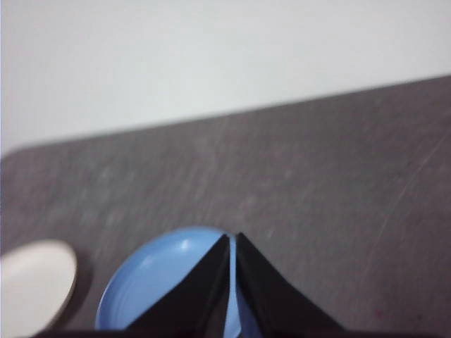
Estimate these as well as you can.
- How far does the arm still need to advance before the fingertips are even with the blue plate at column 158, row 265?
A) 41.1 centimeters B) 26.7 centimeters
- B
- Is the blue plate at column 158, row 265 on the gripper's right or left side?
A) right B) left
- B
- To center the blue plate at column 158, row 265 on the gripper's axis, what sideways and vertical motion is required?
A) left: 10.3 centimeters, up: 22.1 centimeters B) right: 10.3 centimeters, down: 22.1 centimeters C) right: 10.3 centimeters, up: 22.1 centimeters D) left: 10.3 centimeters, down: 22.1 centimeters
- D
